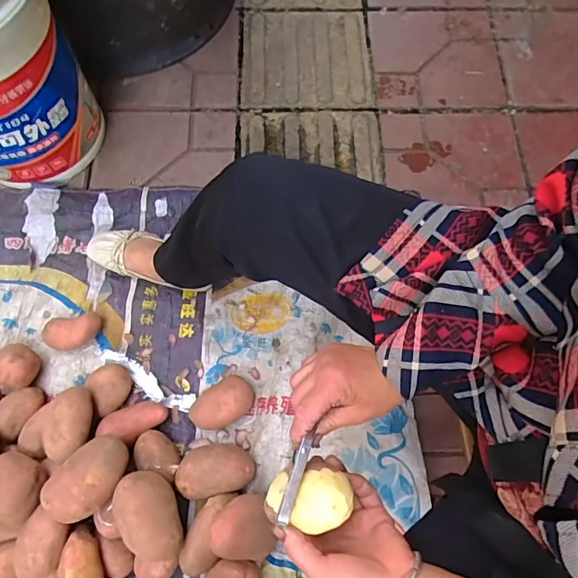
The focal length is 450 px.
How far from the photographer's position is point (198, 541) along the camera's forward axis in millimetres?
654

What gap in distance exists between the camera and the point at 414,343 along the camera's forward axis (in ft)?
1.35

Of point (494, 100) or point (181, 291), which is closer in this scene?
point (181, 291)

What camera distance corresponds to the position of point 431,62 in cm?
104.8

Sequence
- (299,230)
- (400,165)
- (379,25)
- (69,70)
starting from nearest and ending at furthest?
(299,230) → (69,70) → (400,165) → (379,25)

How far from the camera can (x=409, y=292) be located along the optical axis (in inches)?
17.25

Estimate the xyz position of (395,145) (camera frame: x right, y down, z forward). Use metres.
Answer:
(0.228, -0.308, 0.973)

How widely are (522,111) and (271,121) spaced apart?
0.56 m

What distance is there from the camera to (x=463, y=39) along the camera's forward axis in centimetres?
108.2

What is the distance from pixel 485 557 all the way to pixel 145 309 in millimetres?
645

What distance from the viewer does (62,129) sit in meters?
0.82

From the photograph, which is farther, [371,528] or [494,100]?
[494,100]

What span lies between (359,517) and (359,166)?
71.4 cm

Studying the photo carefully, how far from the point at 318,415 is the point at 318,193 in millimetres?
214

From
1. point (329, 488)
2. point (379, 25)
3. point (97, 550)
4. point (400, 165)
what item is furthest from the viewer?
point (379, 25)

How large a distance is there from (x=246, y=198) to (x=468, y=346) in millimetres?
249

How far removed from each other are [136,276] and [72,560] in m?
0.44

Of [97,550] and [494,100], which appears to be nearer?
[97,550]

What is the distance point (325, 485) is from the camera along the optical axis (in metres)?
0.39

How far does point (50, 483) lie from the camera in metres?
0.63

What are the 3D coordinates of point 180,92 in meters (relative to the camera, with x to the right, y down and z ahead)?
(-0.238, -0.430, 0.994)

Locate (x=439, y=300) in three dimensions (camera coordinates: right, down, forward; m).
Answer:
(0.136, 0.010, 0.410)

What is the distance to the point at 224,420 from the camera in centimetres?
74.8
